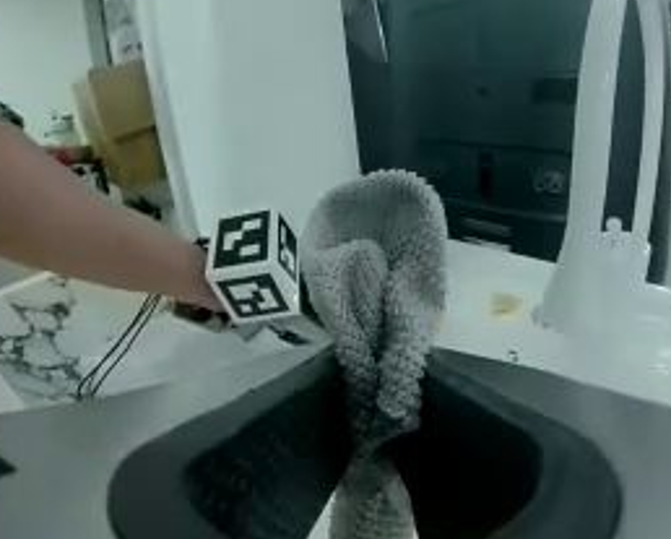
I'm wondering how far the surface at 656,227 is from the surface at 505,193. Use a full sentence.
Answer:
Taking depth into account, the surface at 505,193 and the surface at 656,227 are 29.2 centimeters apart.
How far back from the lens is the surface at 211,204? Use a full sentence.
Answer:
The surface at 211,204 lies at roughly 66.6 centimeters from the camera.
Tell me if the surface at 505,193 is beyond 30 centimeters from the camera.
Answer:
yes
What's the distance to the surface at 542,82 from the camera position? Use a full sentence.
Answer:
The surface at 542,82 has a depth from the camera of 52.0 centimeters.
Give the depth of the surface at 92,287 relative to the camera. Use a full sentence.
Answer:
The estimated depth of the surface at 92,287 from the camera is 71.0 centimeters.
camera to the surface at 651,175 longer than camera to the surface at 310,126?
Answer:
no
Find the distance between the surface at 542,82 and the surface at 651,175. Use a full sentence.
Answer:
The distance from the surface at 542,82 to the surface at 651,175 is 33.5 centimeters.
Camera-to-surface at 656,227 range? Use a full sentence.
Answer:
The z-distance from the camera to the surface at 656,227 is 58.2 centimeters.
